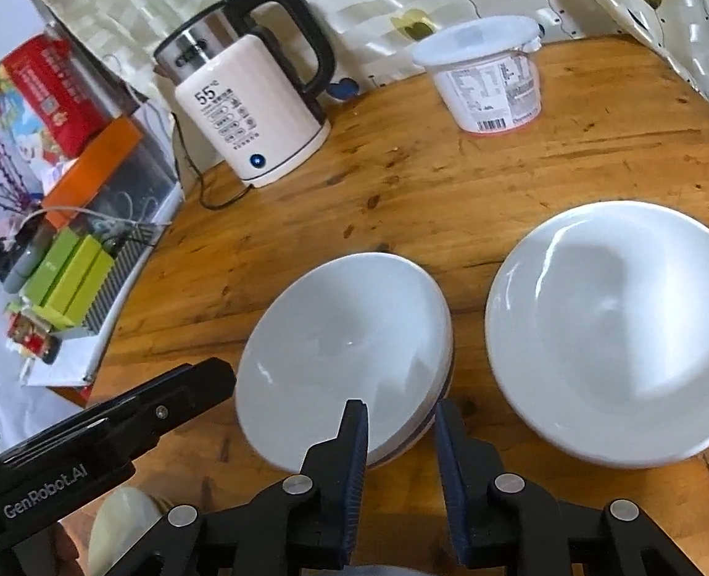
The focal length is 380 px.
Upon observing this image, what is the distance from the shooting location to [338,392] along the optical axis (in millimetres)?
182

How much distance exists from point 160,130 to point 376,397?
78.9 cm

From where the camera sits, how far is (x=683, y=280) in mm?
116

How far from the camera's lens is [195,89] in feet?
1.227

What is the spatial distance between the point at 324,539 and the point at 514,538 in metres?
0.039

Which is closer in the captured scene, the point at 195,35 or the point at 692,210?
the point at 692,210

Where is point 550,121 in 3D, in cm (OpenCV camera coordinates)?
(17.1, -15.4, 28.5)

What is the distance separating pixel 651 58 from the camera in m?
0.278

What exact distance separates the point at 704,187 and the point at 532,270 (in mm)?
178

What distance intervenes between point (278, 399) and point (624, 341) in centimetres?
17.1

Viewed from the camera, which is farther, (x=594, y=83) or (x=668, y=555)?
(x=594, y=83)

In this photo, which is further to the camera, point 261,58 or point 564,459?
point 261,58

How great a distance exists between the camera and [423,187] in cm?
30.8

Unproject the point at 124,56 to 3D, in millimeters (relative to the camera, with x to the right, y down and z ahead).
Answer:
(-385, -380, 451)

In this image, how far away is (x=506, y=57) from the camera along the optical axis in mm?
241

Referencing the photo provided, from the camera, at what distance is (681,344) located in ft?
0.390

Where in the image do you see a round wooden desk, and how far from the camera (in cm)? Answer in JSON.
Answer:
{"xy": [583, 159], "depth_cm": 23.9}

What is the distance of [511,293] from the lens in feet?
0.460
